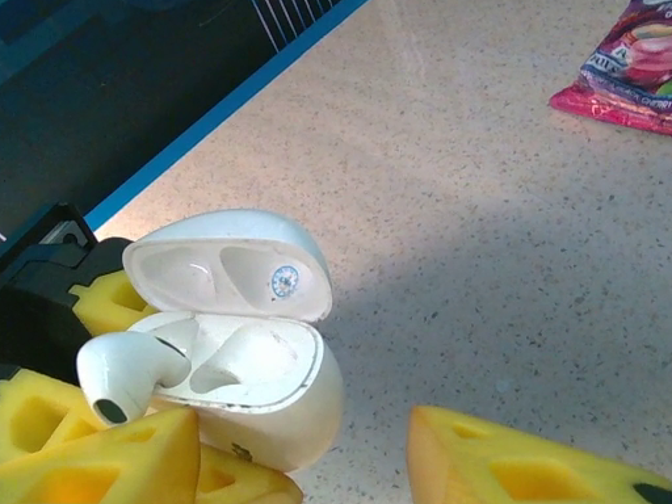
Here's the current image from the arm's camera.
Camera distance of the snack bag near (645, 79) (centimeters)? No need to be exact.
36 centimeters
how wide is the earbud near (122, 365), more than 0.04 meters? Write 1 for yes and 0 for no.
0
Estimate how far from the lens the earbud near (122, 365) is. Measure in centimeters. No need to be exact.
8 centimeters
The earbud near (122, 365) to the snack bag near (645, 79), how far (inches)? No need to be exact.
16 inches
